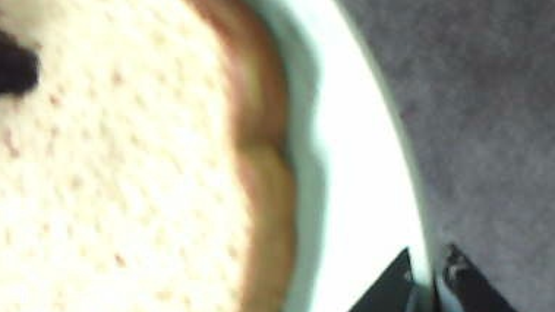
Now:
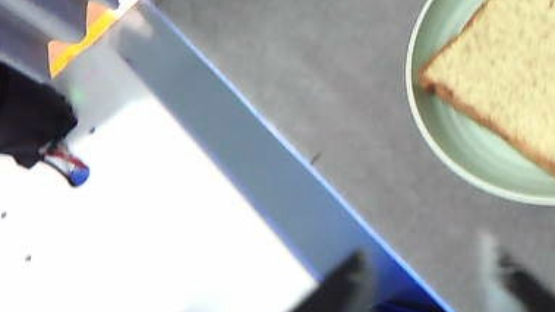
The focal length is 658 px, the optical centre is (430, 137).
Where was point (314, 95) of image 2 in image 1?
hidden
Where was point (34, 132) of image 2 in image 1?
out of view
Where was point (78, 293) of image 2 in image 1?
out of view
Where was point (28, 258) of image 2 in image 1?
out of view
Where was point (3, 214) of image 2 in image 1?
out of view
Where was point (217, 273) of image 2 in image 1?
out of view
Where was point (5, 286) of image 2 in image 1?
out of view
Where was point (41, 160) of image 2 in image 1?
out of view
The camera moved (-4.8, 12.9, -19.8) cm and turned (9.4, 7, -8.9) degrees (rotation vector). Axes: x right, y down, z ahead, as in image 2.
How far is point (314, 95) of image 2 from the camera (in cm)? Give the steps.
Match in image 1: hidden, so can't triangulate
Depth ≈ 46.9 cm
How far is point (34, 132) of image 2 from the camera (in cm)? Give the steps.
Match in image 1: out of view, so can't triangulate
Depth ≈ 49.4 cm
